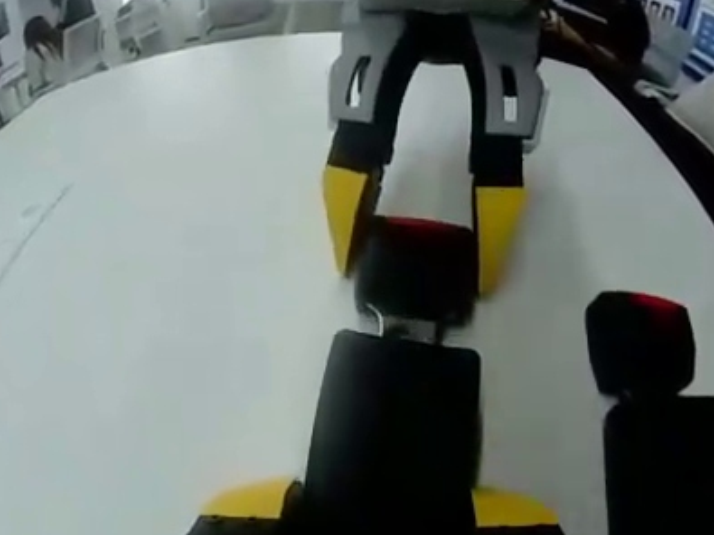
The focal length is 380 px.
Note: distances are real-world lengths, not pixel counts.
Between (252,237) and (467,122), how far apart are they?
8.32 inches

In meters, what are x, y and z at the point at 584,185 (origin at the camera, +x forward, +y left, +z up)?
(0.245, -0.168, 0.066)

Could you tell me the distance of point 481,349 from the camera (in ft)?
0.509

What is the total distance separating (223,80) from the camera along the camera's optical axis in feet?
1.329

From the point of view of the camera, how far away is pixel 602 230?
0.690 feet

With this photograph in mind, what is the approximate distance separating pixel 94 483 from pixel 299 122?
0.951 ft

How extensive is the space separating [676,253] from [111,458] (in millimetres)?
349

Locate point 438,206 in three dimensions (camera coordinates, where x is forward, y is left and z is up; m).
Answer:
(0.221, -0.048, 0.036)

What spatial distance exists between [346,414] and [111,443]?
0.109m

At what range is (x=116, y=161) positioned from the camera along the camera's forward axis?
0.946 ft

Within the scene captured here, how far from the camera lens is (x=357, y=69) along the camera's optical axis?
0.169m

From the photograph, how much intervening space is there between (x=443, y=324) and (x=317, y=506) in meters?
0.098

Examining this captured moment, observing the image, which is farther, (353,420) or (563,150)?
(563,150)

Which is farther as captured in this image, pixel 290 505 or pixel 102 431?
pixel 102 431

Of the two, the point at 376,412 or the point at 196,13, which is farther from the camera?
the point at 196,13

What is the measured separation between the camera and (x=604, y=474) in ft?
0.366

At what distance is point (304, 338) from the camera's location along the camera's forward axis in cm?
16.1

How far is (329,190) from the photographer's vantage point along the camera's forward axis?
0.176 metres

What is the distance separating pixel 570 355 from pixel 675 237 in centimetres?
16.3

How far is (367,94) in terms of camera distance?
0.550ft

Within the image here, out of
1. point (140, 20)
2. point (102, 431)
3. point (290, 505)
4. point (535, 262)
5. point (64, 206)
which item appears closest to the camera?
point (290, 505)

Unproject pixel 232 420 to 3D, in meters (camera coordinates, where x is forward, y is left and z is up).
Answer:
(0.136, 0.050, -0.059)

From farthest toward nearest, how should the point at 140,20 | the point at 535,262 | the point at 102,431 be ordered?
the point at 140,20 → the point at 535,262 → the point at 102,431
